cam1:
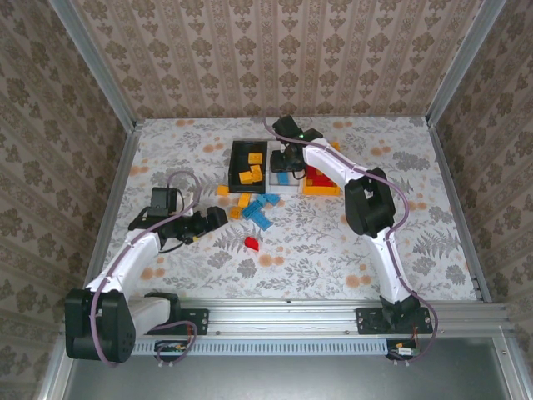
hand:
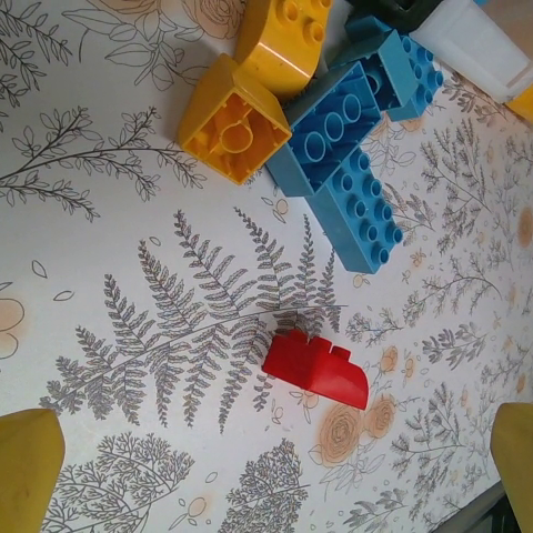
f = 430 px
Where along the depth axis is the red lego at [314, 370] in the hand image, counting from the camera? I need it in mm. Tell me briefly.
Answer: Depth: 191 mm.
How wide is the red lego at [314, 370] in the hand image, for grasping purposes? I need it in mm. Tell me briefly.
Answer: Probably around 25 mm.
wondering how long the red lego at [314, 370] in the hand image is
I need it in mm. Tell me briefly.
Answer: Roughly 53 mm at its longest.
